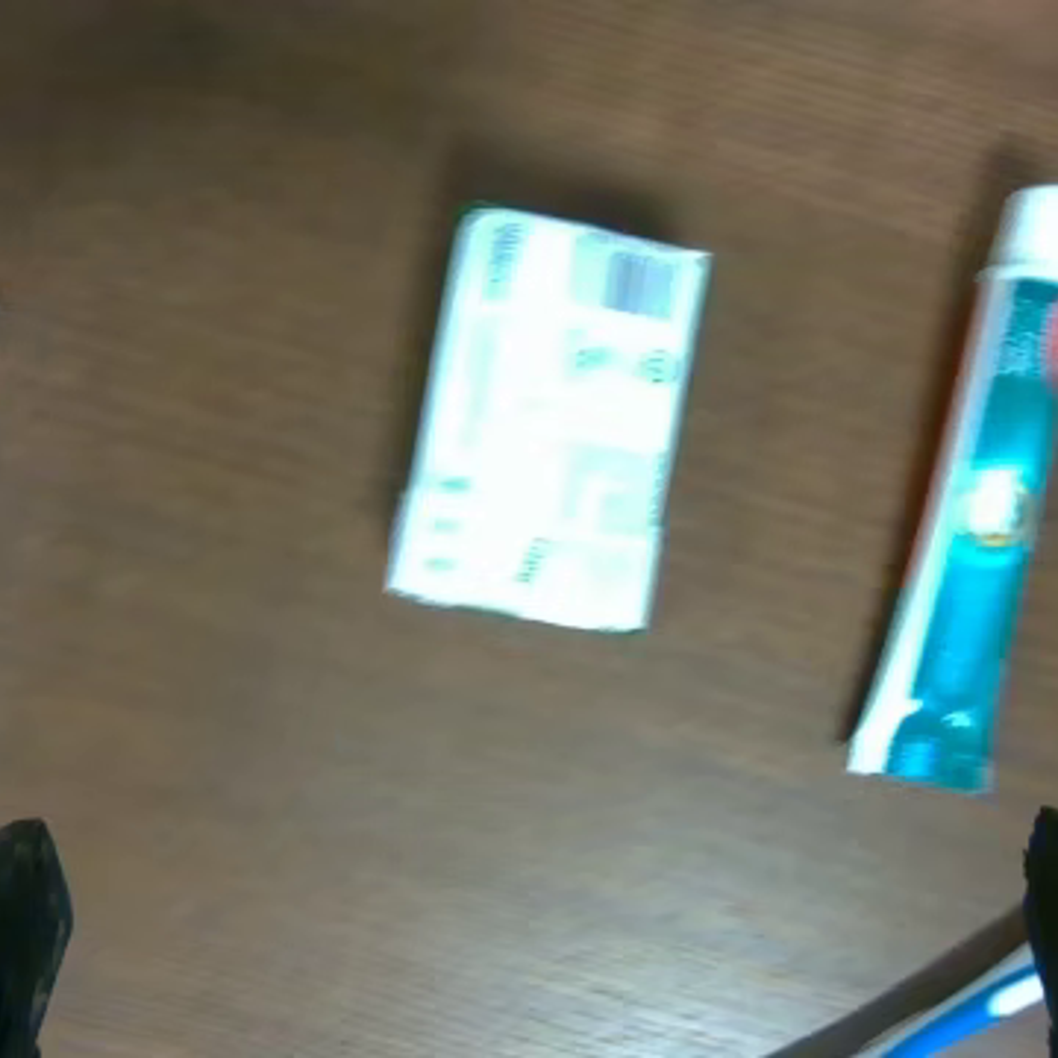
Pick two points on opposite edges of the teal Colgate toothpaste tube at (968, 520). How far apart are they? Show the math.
Physical size ≈ 14.6 cm
Edge pixels: (916, 781), (1036, 190)
Apparent size = √((1036 - 916)² + (781 - 190)²) = 603 px
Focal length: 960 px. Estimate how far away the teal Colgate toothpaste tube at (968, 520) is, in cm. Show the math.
Distance = focal length × physical size / apparent size = 960 × 14.6 / 603 = 23.2 cm
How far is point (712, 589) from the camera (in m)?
0.242
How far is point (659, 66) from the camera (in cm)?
23.9
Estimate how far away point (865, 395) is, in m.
0.244
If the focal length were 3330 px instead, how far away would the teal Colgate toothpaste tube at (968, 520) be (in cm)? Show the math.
Distance = focal length × physical size / apparent size = 3330 × 14.6 / 603 = 80.6 cm
